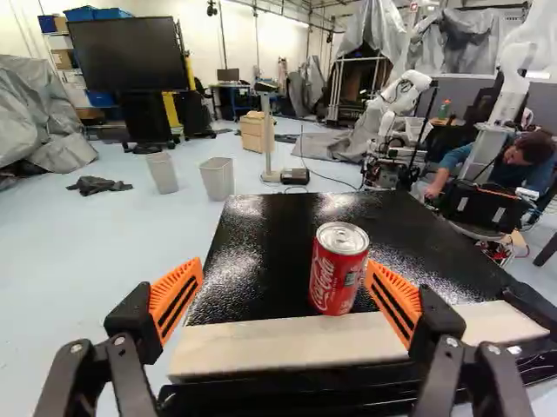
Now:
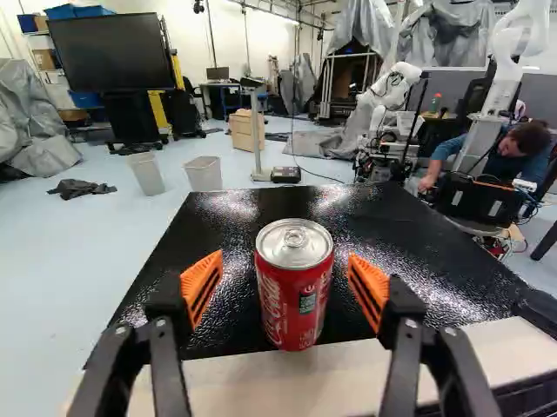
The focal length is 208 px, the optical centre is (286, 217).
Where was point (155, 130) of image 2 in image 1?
[167, 130]
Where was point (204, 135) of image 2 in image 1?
[214, 136]
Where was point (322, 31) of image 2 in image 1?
[332, 34]
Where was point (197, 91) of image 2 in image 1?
[207, 92]
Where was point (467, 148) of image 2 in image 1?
[474, 157]
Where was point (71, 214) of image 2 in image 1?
[91, 209]
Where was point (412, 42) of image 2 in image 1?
[423, 48]
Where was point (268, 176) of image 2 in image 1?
[278, 177]
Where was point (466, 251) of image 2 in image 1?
[465, 251]
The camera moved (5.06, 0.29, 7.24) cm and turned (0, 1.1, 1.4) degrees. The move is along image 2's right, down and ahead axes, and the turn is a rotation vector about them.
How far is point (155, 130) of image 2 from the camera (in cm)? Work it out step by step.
In image 1: (167, 130)
Lens distortion: small
With the camera's turn undone = (167, 130) rotated by (0, -1.1, -1.4) degrees = (160, 132)
Shift in x = 160 - 155 = 5 px, too small to triangulate
Estimated depth ≈ 366.6 cm
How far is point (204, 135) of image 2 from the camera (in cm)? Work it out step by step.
In image 1: (214, 136)
Lens distortion: small
With the camera's turn undone = (214, 136) rotated by (0, -1.1, -1.4) degrees = (208, 137)
Shift in x = 208 - 204 = 4 px, too small to triangulate
Estimated depth ≈ 457.1 cm
